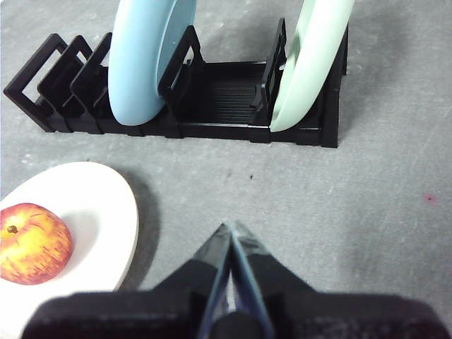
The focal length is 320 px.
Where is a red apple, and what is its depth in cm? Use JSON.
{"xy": [32, 244], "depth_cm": 28.0}
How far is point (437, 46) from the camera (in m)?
0.362
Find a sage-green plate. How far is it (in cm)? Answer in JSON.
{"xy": [311, 63], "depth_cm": 21.4}
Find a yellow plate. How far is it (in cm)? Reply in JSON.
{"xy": [94, 200], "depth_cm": 36.0}
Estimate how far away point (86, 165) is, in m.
0.379
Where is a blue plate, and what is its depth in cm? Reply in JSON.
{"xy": [145, 61], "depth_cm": 27.6}
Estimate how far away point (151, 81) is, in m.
0.304
